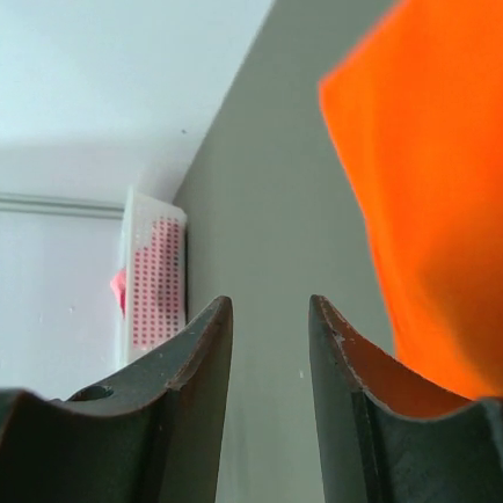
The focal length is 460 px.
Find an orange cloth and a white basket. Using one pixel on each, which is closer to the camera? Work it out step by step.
Orange cloth: pixel (488, 116), depth ≈ 14.2 cm
White basket: pixel (154, 226), depth ≈ 80.4 cm
Compare the depths: 14.2 < 80.4
Answer: orange cloth
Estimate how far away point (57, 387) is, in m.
0.882
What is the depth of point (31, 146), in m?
0.744
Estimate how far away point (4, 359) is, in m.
0.860
